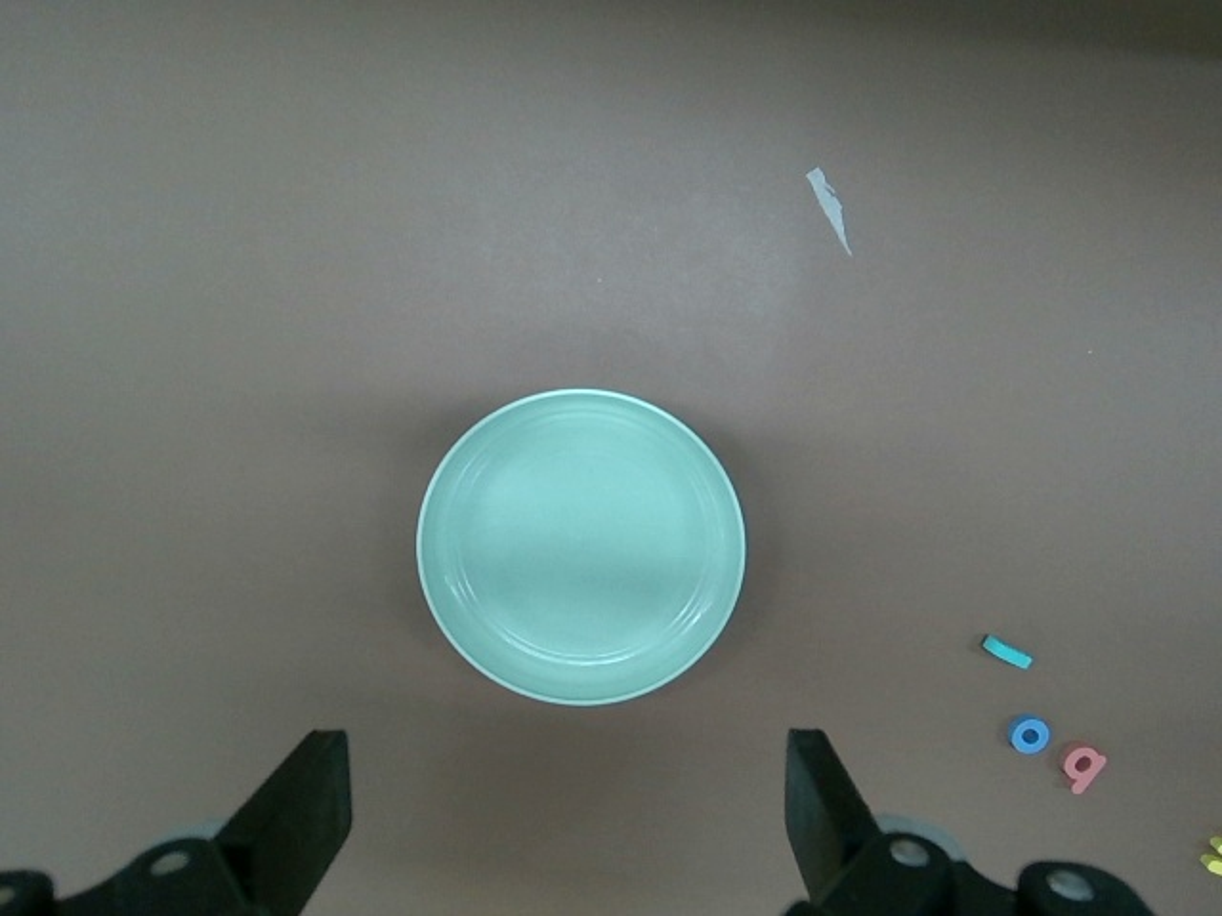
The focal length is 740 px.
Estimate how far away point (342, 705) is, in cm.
49.3
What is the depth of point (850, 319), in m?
0.448
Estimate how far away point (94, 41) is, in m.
0.421
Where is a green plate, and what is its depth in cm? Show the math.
Position in the image: (583, 542)
Edges: (417, 546), (743, 546)
Apparent size = 743 - 417 = 326 px
Actual size ≈ 19.8 cm
Depth = focal length × actual size / apparent size = 740 × 19.8 / 326 = 44.9 cm
